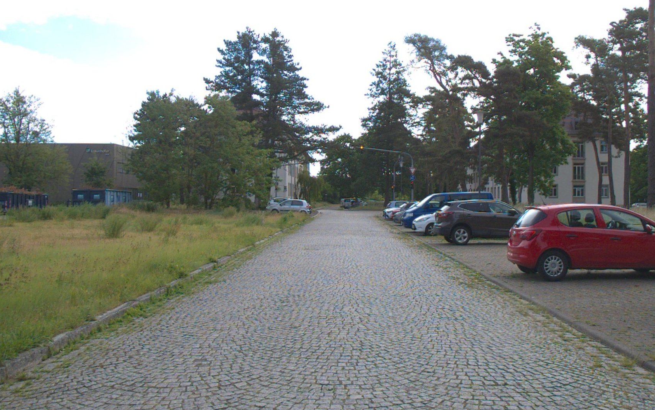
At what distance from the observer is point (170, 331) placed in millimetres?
7890

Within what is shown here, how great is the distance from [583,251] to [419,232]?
1723 centimetres

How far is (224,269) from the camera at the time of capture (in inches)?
602

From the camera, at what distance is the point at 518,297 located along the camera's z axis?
1057 centimetres

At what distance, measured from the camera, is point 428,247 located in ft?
74.2

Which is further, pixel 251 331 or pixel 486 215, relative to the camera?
pixel 486 215

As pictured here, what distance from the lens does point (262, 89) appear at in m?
79.2

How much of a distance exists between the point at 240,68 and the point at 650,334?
67.3m

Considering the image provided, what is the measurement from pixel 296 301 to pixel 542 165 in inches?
2399

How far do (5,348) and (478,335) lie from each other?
4.98 meters

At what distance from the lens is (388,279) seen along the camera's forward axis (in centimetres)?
1218

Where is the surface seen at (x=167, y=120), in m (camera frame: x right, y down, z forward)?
(-13.35, -6.77, 52.45)

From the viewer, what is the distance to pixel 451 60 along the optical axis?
2273 inches

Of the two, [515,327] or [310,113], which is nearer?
[515,327]

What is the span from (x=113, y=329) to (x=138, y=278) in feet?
9.52

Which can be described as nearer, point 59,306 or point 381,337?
point 381,337

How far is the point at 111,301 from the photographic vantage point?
9.21 m

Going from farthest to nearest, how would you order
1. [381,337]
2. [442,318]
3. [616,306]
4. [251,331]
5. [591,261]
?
1. [591,261]
2. [616,306]
3. [442,318]
4. [251,331]
5. [381,337]

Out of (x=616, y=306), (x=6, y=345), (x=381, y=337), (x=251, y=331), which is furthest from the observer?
(x=616, y=306)

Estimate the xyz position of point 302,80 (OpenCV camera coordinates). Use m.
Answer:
(-3.11, -14.82, 78.32)

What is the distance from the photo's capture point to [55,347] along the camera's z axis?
6.84m

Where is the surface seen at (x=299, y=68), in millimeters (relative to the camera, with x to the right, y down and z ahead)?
(-3458, -16250, 78384)

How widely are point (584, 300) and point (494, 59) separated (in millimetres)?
61494
